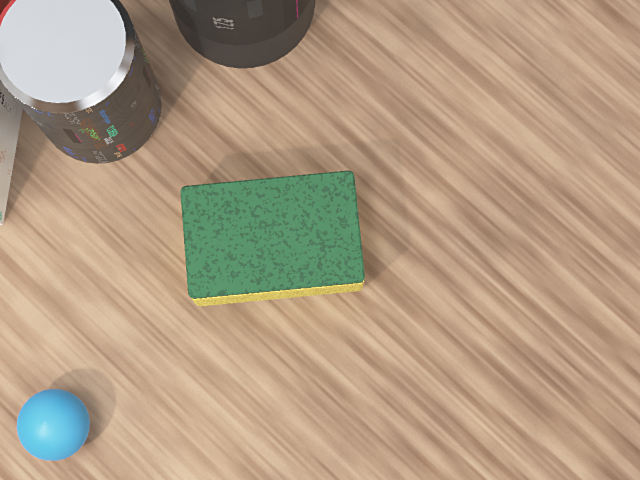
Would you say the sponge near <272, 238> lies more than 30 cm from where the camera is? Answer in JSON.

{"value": true}

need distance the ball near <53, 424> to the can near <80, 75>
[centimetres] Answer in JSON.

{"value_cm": 18.9}

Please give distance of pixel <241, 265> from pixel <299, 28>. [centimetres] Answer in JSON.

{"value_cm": 15.0}

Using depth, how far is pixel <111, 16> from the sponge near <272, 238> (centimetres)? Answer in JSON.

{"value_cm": 14.9}

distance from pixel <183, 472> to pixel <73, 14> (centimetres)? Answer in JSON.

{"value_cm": 26.2}

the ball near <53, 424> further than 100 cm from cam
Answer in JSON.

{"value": false}

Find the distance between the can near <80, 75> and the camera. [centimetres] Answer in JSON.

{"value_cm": 59.1}

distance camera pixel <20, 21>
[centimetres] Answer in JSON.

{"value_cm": 59.7}

